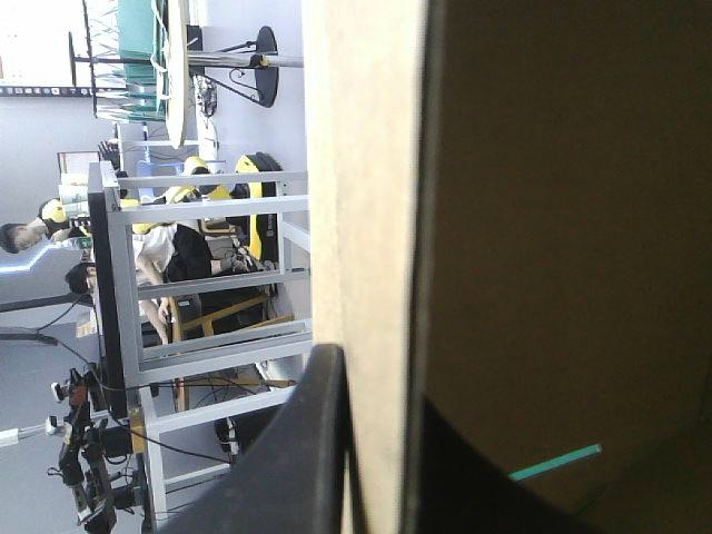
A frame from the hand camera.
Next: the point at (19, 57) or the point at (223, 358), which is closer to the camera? The point at (223, 358)
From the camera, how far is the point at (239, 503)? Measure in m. 0.06 m
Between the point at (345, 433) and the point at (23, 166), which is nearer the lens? The point at (345, 433)
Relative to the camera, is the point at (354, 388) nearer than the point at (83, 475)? Yes
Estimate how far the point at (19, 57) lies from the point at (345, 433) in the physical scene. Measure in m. 5.26 m
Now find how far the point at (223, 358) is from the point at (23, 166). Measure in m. 3.58 m
